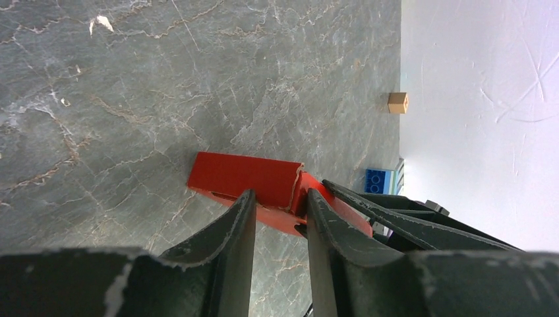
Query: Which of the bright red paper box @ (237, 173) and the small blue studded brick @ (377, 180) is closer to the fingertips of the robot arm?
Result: Closest is the bright red paper box.
